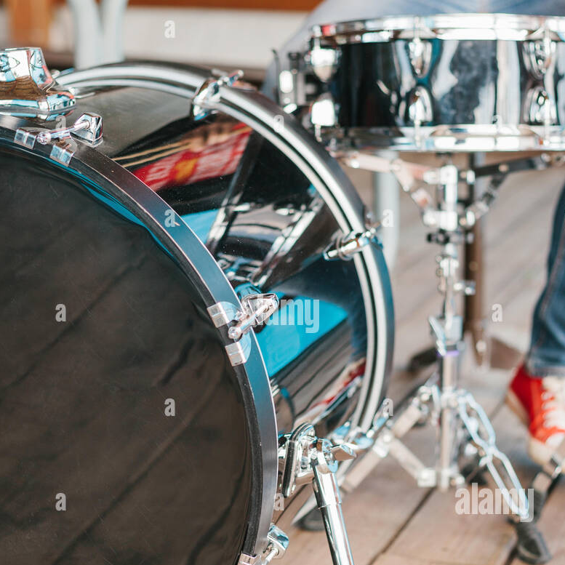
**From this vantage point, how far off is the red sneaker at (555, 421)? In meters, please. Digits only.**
1.982

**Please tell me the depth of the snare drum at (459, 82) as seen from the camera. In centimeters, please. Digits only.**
164.6

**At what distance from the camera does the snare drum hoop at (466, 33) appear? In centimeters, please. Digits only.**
163.1

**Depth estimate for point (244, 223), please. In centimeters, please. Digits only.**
150.5

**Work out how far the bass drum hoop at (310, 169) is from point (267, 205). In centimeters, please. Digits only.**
11.5

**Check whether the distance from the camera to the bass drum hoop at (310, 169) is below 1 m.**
No.

